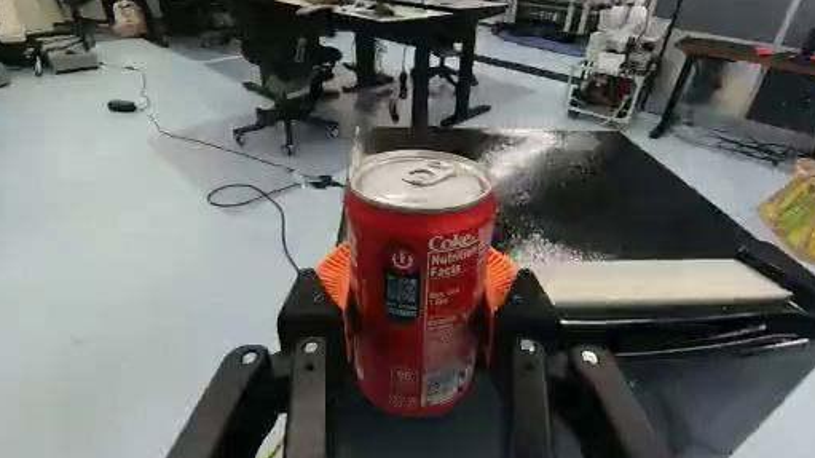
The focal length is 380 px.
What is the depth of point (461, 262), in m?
0.143
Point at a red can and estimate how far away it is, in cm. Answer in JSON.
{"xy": [426, 355], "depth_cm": 15.9}
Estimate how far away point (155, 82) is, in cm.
321.4
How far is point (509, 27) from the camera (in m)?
6.106
